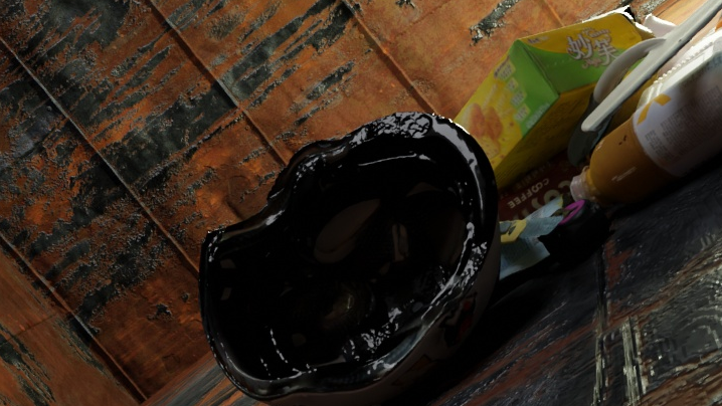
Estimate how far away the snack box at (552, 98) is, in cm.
92.0
